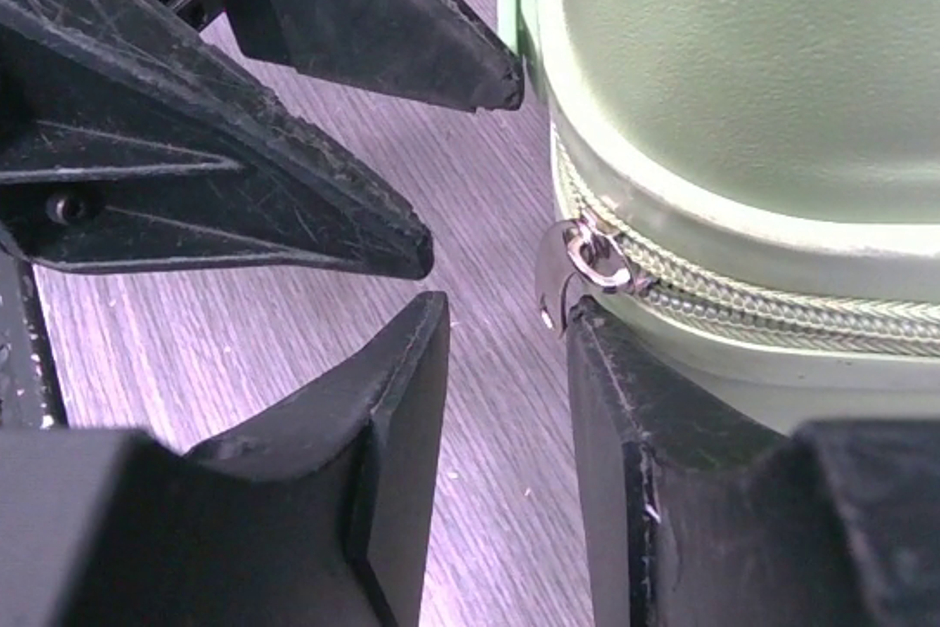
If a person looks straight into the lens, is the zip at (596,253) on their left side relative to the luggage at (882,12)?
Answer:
no
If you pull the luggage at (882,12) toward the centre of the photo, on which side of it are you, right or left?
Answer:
left
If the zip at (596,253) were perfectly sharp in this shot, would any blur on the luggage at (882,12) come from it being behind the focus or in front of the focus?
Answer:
in front of the focus
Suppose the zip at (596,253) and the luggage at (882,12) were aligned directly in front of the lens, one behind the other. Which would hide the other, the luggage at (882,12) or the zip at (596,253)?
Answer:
the luggage
